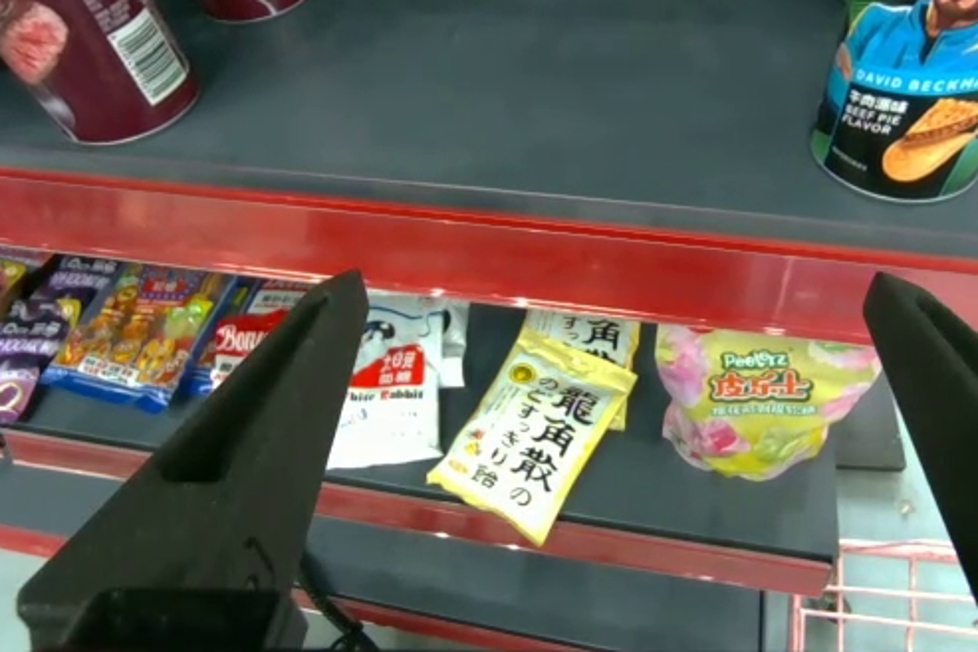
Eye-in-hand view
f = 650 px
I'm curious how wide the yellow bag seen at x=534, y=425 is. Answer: Roughly 127mm.
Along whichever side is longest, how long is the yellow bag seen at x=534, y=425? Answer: Roughly 187mm.
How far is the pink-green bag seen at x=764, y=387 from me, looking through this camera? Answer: Roughly 533mm.
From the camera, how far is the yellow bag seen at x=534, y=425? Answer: Roughly 660mm.
